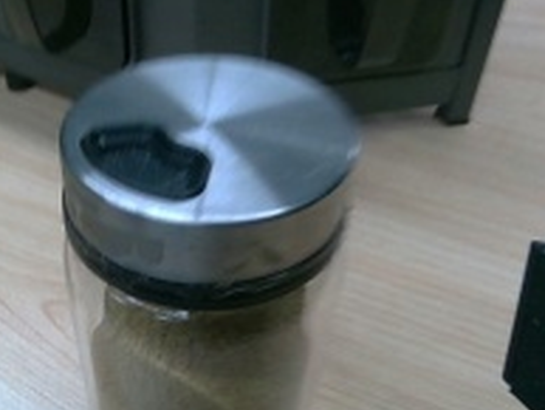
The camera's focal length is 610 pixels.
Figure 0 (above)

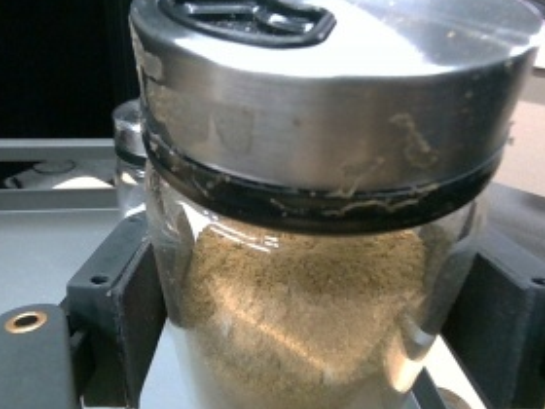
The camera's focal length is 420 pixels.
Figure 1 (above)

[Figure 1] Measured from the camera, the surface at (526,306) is 0.072m away.
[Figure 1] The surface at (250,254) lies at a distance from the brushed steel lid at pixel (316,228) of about 0.010m.
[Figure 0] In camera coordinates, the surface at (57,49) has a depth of 0.273m.
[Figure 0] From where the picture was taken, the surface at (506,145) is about 0.310m away.
